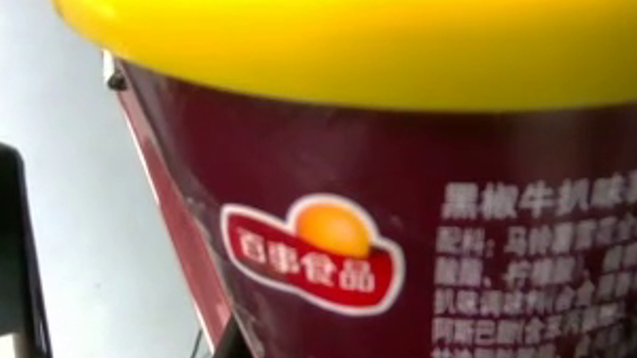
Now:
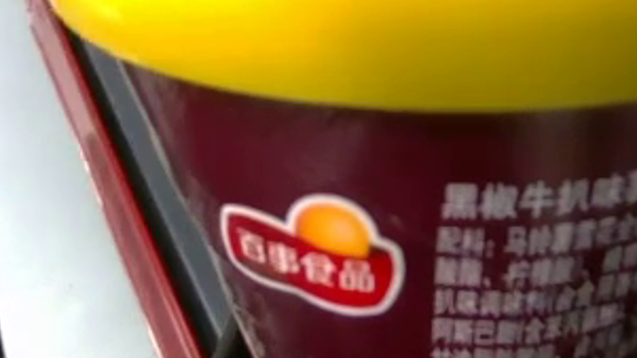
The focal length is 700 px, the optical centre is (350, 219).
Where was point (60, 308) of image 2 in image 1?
[88, 307]
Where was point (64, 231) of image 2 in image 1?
[96, 232]
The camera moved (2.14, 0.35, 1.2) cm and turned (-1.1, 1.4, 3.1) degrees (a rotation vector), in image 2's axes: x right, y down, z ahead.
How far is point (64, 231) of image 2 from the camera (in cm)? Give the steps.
Same point in image 1: (96, 232)
Lens distortion: small
Without the rotation = (96, 232) rotated by (1.1, -1.4, -3.1) degrees = (77, 233)
Parallax in x = 77 − 64 = 13 px
Pixels from centre = 77 − 350 = -273 px
Depth = (focal length × move right − pixels from centre × move ahead) / parallax = (700 × 2.14 − (-273) × 1.2) / 13 = (1498 − (-327.6)) / 13 = 1825.6 / 13 = 140.4 cm
